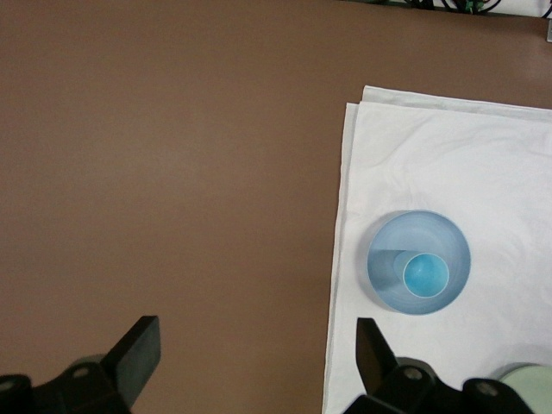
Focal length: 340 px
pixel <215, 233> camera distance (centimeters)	63.6
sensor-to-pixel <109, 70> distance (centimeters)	62.2
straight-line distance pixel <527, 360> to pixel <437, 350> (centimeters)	17.9
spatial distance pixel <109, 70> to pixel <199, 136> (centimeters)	20.9
